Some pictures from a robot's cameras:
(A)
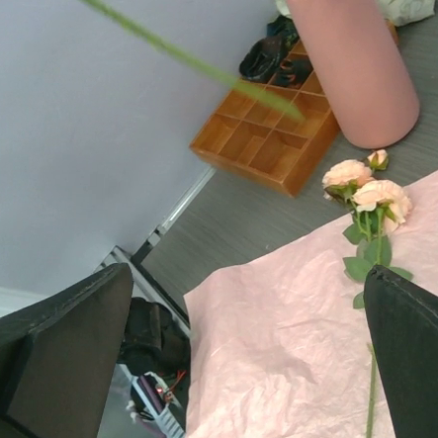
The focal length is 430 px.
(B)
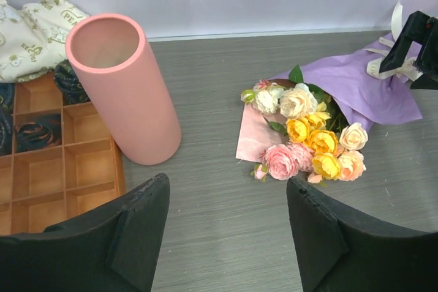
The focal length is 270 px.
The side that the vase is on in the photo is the left.
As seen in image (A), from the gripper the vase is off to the right.
